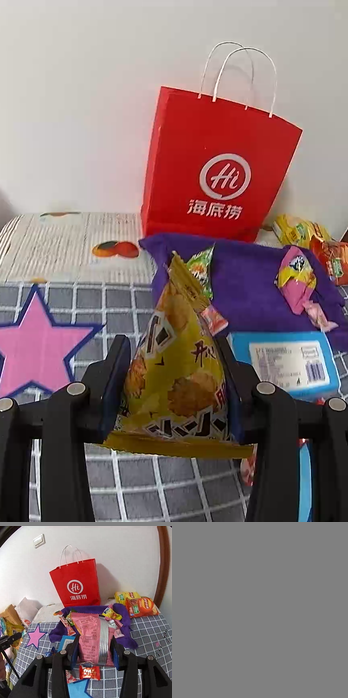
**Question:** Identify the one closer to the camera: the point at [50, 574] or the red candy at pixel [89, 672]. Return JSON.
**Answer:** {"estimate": "red candy at pixel [89, 672]"}

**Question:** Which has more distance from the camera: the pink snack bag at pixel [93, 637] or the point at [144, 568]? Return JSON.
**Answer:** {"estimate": "point at [144, 568]"}

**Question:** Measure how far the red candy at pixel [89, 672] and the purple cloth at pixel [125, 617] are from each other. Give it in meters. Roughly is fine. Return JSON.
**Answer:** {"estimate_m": 0.28}

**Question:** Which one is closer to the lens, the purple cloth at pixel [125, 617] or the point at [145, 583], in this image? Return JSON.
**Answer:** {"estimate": "purple cloth at pixel [125, 617]"}

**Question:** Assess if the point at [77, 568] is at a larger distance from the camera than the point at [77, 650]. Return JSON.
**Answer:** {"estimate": true}

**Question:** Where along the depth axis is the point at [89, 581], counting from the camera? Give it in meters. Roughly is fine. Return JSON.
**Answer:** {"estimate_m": 0.37}

